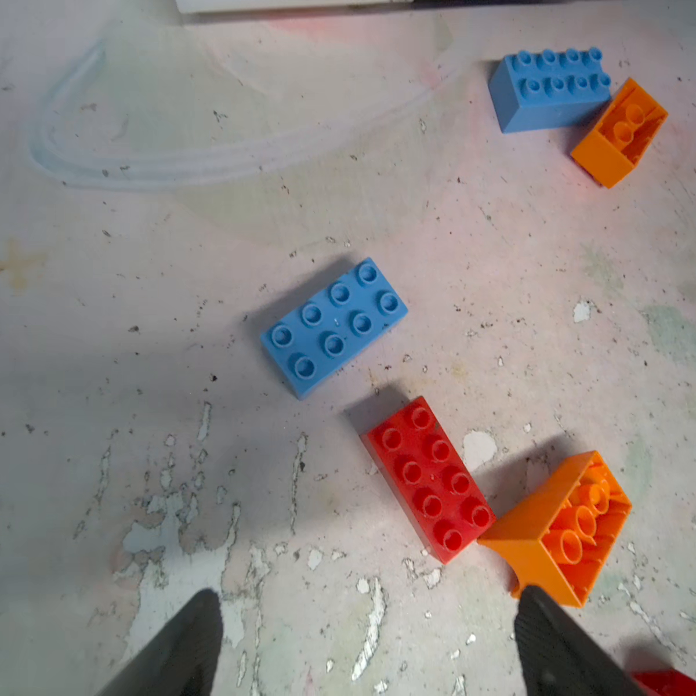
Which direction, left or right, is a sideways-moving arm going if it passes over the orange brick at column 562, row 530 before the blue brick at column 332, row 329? left
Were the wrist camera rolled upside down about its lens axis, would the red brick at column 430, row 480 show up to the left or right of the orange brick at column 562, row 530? right
